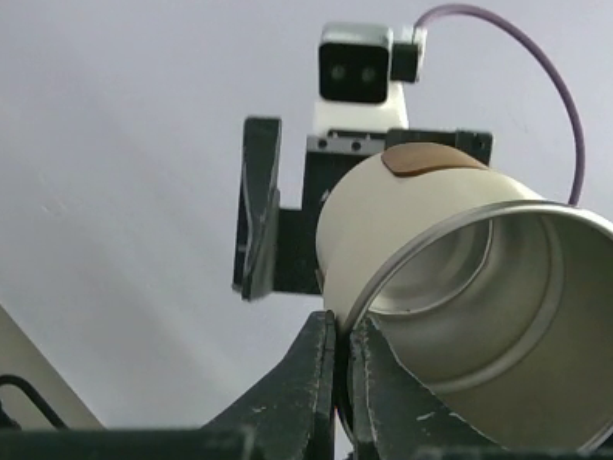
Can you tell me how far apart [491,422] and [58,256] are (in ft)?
2.809

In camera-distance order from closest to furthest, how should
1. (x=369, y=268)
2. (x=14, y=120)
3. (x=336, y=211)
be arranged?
(x=369, y=268) → (x=336, y=211) → (x=14, y=120)

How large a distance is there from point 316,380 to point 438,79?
78.5 centimetres

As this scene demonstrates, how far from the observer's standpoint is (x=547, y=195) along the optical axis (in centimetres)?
84.8

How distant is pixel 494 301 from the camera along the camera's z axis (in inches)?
7.39

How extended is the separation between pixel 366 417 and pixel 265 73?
0.801 meters

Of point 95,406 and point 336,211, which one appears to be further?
point 95,406

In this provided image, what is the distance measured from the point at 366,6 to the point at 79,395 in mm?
717

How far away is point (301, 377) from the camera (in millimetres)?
98

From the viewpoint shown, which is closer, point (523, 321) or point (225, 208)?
point (523, 321)

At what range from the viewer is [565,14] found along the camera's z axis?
798mm

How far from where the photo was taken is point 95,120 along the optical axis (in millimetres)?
871

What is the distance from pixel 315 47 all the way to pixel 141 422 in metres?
0.628

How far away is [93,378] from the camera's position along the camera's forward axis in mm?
948

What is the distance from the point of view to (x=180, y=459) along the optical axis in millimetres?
34

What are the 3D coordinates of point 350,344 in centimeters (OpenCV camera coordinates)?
(0.9, 2.3, 12.0)

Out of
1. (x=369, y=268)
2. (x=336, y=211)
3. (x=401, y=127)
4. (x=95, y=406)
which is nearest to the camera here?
(x=369, y=268)

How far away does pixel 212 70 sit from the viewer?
33.35 inches

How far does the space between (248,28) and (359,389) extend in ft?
2.633

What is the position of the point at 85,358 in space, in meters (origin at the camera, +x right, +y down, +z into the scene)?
(-0.339, 0.198, 0.942)

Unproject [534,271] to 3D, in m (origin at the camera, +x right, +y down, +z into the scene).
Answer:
(0.069, 0.013, 0.180)

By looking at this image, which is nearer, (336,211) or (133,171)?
(336,211)

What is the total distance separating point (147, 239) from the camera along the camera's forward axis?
0.900 m
